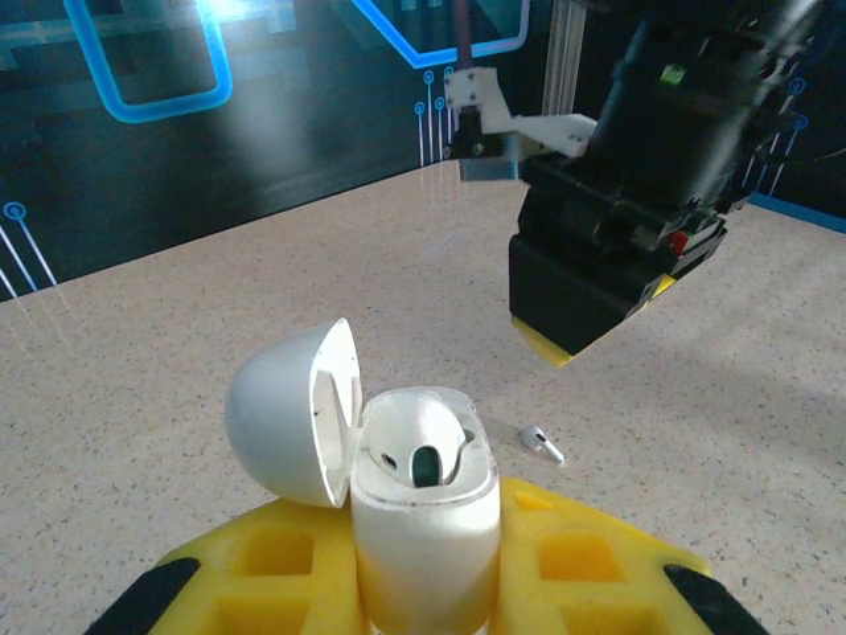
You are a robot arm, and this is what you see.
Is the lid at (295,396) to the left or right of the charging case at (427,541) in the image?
left

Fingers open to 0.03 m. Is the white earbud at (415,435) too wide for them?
no

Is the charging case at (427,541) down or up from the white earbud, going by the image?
down

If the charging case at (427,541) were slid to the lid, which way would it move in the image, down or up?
up

